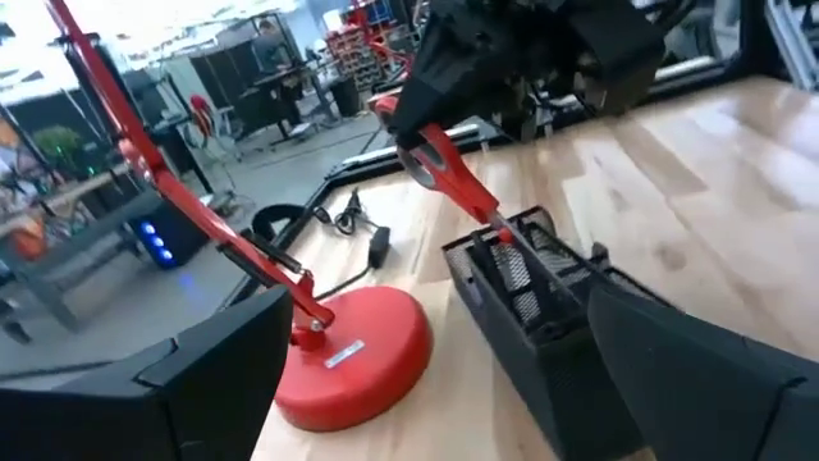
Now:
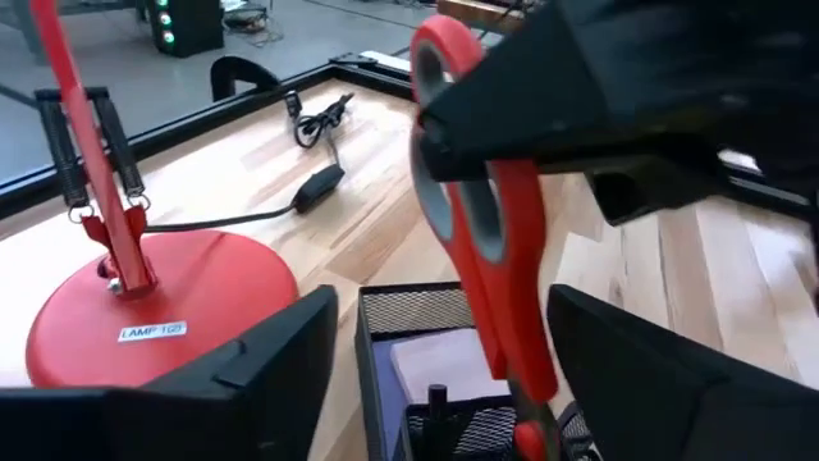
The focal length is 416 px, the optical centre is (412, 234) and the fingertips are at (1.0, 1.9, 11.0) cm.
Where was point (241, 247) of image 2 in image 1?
[360, 293]
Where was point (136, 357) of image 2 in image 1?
[346, 369]
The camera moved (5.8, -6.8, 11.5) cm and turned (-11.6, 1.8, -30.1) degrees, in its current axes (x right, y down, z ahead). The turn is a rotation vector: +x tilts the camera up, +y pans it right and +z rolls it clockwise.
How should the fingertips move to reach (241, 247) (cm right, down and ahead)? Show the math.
Match in image 1: (360, 293)
Lens distortion: small
Without the rotation = (360, 293) rotated by (11.6, -1.8, 30.1) degrees = (346, 175)
Disparity in x = 346 - 241 = 105 px
Pixels from centre = 346 - 412 = -66 px
Depth = (focal length · move right - pixels from centre · move ahead) / disparity = (416 · 5.8 - (-66) · 11.5) / 105 = (2412.8 - (-759)) / 105 = 3171.8 / 105 = 30.2 cm
Right of the camera = (x - centre x) · depth / focal length = (241 - 412) · 30.2 / 416 = -12.4 cm
Down from the camera = (y - centre y) · depth / focal length = (247 - 234) · 30.2 / 416 = 0.9 cm
From the fingertips = (right, down, depth) - fingertips = (-12.4, 0.9, 30.2) - (1.0, 1.9, 11.0) = (-13.4, -1.0, 19.2) cm
Between the fingers? no
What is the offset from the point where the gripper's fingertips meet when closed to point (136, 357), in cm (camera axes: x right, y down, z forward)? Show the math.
Match in image 1: (346, 369)
Lens distortion: small
Without the rotation = (346, 369) rotated by (11.6, -1.8, 30.1) degrees = (299, 232)
Disparity in x = 299 - 136 = 163 px
Pixels from centre = 299 - 412 = -113 px
Depth = (focal length · move right - pixels from centre · move ahead) / disparity = (416 · 5.8 - (-113) · 11.5) / 163 = (2412.8 - (-1299.5)) / 163 = 3712.3 / 163 = 22.8 cm
Right of the camera ≈ -15.3 cm
Down from the camera ≈ 6.9 cm
From the fingertips = (right, down, depth) - fingertips = (-15.3, 6.9, 22.8) - (1.0, 1.9, 11.0) = (-16.3, 5.0, 11.8) cm
Between the fingers? no
